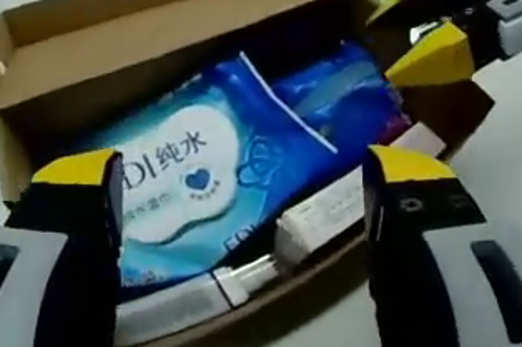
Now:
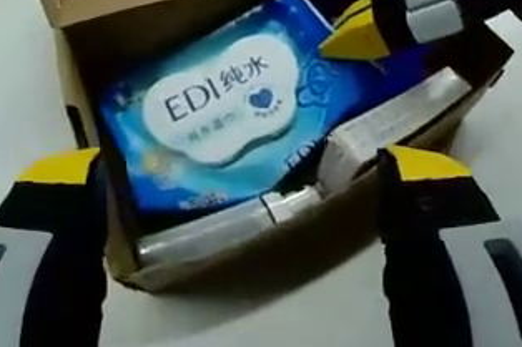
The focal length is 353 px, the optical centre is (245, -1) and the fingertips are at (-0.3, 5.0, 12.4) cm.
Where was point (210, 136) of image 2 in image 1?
[145, 215]
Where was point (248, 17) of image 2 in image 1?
[187, 87]
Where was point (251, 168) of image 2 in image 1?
[190, 248]
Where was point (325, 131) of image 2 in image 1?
[265, 217]
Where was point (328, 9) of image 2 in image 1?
[274, 73]
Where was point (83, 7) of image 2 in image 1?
[21, 82]
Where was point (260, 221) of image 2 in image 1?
[211, 296]
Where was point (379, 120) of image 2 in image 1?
[333, 197]
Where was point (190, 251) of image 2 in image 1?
[143, 324]
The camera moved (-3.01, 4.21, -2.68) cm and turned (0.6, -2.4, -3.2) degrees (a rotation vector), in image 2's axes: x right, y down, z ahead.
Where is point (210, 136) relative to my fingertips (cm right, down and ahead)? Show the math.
Same point in image 1: (145, 215)
Lens distortion: too large to triangulate
Depth ≈ 20.3 cm
Right of the camera ≈ -2.2 cm
Down from the camera ≈ 8.3 cm
From the fingertips = (right, down, depth) - fingertips = (-2.2, 8.3, 20.3) - (-0.3, 5.0, 12.4) = (-1.9, 3.3, 7.9) cm
If I closed now, would that point be between the fingertips? no
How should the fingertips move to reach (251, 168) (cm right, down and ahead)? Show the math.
Same point in image 1: (190, 248)
Lens distortion: too large to triangulate
Depth ≈ 19.3 cm
Right of the camera ≈ 0.4 cm
Down from the camera ≈ 10.1 cm
From the fingertips = (right, down, depth) - fingertips = (0.4, 10.1, 19.3) - (-0.3, 5.0, 12.4) = (0.7, 5.1, 6.9) cm
If I closed now, would that point be between the fingertips? no
